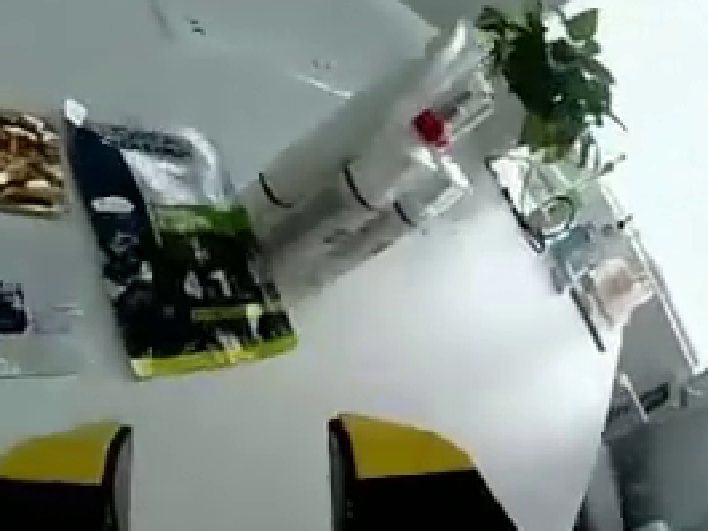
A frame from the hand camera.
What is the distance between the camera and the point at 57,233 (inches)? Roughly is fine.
approx. 9in
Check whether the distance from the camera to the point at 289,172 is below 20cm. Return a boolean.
false
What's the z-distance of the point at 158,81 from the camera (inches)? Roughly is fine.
approx. 14in
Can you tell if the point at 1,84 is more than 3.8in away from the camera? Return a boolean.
true
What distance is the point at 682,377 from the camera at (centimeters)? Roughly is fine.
approx. 218cm
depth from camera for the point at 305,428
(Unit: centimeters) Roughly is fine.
approx. 31cm
